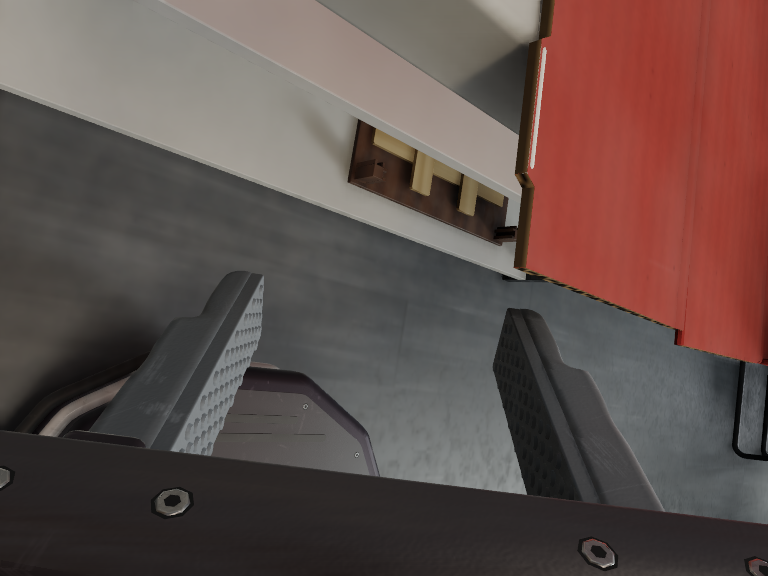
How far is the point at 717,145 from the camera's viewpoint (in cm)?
18.2

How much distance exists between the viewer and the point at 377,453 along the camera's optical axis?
117.6cm

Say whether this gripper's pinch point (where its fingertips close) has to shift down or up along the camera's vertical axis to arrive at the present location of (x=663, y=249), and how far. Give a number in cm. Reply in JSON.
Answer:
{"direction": "up", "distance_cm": 2.0}

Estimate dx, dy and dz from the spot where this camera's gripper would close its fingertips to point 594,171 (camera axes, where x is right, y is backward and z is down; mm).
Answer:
(47, 35, -35)

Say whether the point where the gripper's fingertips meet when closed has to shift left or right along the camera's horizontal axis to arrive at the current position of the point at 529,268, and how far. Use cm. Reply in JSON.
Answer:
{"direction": "right", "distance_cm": 2.9}

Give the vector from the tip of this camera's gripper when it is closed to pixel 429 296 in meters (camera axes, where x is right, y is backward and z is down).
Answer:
(0.100, -1.108, 0.009)

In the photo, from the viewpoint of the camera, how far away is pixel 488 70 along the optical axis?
0.430 feet

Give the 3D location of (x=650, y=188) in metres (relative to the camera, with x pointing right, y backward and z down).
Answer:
(0.068, -0.149, -0.025)

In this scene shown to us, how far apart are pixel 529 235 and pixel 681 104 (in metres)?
0.08

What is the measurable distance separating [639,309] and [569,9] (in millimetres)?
73

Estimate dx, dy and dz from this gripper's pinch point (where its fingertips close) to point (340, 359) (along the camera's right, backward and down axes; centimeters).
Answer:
(-8.2, -94.3, 12.7)

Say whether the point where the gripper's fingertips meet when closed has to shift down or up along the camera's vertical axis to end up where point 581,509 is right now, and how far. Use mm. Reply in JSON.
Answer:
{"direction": "down", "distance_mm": 19}

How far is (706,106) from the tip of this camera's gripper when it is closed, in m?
0.12

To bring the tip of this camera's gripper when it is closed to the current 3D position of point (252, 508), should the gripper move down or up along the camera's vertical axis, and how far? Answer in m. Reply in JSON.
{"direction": "down", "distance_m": 0.016}

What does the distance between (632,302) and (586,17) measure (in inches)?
2.63

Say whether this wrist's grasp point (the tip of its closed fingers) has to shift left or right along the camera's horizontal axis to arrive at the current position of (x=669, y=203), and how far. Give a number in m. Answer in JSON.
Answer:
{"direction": "right", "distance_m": 0.078}

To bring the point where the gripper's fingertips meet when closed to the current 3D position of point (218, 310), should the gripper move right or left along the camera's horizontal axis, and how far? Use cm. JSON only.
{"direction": "left", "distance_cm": 3.8}

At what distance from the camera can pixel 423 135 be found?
64.4 cm

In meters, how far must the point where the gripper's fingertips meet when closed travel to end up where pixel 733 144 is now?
0.13

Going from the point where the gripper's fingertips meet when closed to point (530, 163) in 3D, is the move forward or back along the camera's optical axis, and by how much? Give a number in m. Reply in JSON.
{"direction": "back", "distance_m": 0.052}
